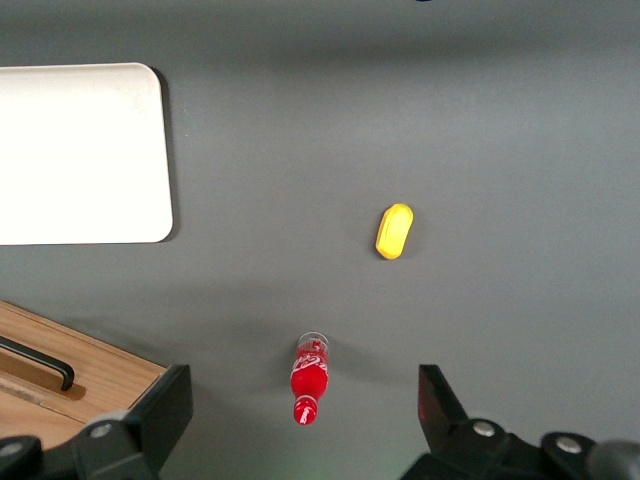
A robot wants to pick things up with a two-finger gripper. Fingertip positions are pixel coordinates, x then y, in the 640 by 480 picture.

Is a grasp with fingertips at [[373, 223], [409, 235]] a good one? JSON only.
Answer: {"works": true}

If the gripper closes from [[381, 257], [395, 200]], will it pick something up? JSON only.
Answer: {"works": true}

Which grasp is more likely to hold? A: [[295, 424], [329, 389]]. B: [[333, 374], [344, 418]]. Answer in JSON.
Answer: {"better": "A", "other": "misses"}

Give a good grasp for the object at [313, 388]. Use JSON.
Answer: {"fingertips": [[286, 394], [325, 412]]}

